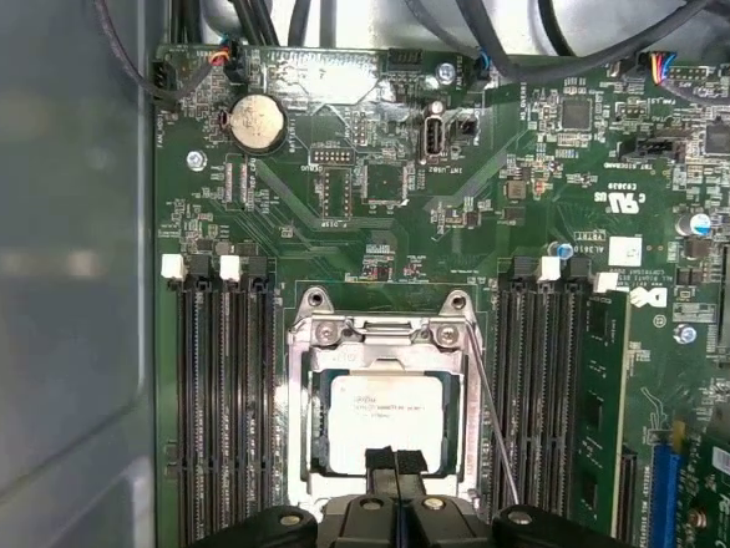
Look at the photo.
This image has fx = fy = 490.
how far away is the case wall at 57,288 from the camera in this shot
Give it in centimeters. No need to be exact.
It's about 14 cm away.

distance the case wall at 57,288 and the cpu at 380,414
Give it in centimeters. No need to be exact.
12 cm or so.

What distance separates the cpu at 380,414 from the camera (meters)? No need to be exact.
Somewhere near 0.19 m.

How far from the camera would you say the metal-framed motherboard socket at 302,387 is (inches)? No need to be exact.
8 in from the camera.

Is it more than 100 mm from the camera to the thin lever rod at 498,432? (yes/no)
yes

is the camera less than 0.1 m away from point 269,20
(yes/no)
no

